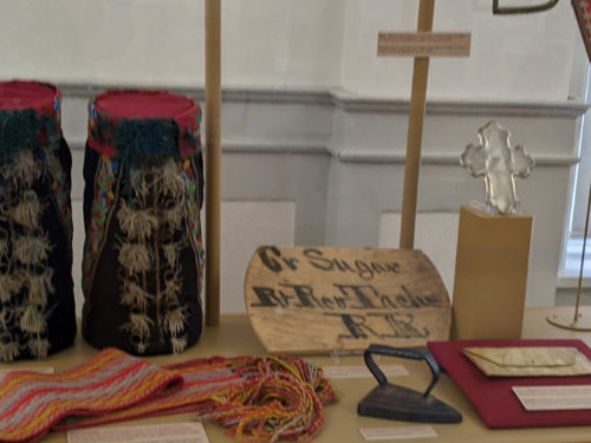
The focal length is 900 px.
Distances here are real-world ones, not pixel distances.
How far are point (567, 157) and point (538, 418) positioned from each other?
0.55 metres

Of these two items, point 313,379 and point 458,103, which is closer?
point 313,379

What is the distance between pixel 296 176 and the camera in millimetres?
1367

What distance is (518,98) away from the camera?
55.8 inches

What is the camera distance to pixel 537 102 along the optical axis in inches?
56.1

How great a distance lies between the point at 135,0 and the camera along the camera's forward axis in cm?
125

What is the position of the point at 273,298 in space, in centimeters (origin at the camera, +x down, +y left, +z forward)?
(10, 3, 121)

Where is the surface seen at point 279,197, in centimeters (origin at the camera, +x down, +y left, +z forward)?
(-4, 2, 137)

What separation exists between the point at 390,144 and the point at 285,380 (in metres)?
0.49

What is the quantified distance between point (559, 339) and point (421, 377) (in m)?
0.25

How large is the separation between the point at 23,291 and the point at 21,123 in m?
0.20

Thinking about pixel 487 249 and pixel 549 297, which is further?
pixel 549 297

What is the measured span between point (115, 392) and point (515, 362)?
491 millimetres

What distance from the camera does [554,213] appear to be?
1461 millimetres

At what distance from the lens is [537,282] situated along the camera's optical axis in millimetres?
1464

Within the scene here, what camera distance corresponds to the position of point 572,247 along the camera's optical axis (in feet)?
4.80

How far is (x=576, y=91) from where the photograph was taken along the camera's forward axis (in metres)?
1.45

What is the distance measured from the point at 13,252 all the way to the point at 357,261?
18.5 inches

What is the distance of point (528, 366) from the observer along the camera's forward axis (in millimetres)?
1124

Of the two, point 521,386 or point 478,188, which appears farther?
point 478,188

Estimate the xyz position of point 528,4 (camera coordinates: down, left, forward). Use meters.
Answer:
(-0.34, -0.36, 1.40)
